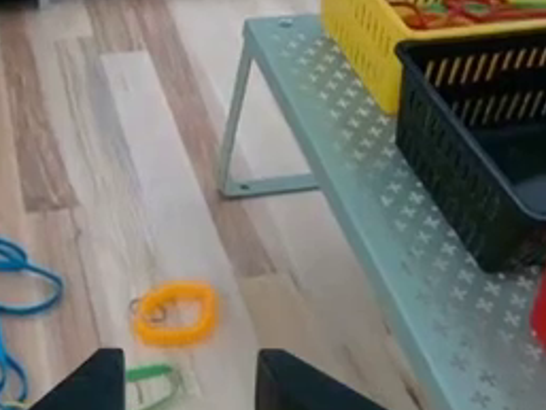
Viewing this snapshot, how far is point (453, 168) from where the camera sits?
0.319 meters

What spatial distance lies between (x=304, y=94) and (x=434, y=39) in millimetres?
78

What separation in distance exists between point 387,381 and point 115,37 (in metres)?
0.402

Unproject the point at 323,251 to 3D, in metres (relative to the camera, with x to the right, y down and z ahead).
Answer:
(0.033, 0.034, 0.504)

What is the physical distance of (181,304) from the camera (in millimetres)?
446

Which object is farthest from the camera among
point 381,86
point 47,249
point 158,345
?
point 47,249

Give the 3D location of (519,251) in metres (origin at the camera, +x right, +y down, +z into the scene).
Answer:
(0.096, 0.020, 0.302)

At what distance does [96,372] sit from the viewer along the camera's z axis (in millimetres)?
90

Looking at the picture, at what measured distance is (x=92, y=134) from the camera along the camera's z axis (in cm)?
54.6

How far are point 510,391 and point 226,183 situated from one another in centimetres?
28.3

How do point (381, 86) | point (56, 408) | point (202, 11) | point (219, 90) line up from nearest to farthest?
point (56, 408), point (381, 86), point (219, 90), point (202, 11)

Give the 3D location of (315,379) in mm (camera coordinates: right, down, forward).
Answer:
(5, 23, 93)

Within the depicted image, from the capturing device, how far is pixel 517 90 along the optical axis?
0.382m

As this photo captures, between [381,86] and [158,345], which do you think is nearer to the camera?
[381,86]

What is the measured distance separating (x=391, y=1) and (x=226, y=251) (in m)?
0.188

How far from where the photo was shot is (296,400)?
8.5 cm

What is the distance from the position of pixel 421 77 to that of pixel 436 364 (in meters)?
0.124

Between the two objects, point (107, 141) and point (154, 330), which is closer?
point (154, 330)

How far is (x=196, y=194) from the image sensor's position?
1.708 ft

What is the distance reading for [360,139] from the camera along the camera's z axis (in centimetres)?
37.3

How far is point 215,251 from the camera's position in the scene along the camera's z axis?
483 mm

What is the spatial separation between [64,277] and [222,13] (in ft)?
1.188

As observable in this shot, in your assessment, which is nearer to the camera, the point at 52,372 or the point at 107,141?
the point at 52,372
